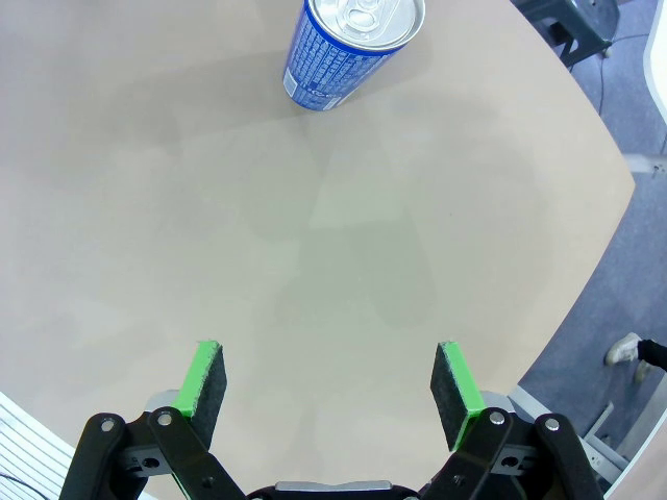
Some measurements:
**Is the camera more than 10 cm away from the point at 253,234?
1) No
2) Yes**
2)

**Next, the distance between the point at 607,295 and the point at 612,181.
1) 590.4 cm
2) 151.3 cm
3) 298.8 cm**
2)

**Give me the range from the camera to the point at 128,44.
1) 11.4 cm
2) 22.2 cm**
2)

**Quick one: depth of the point at 612,181?
1) 23.1 cm
2) 33.4 cm**
2)

**Is the point at 546,449 less than 4 cm from the camera?
1) No
2) Yes**
1)

**How far from the point at 548,388 is the point at 128,44?
1) 87.2 cm
2) 185.7 cm
3) 127.2 cm
4) 271.1 cm**
2)

**How far does the point at 205,324 sit from the point at 546,449?
1) 14.1 cm
2) 25.1 cm
3) 44.5 cm**
2)

**Estimate the distance from the camera to the point at 205,324.
1) 13.6 cm
2) 27.4 cm**
2)

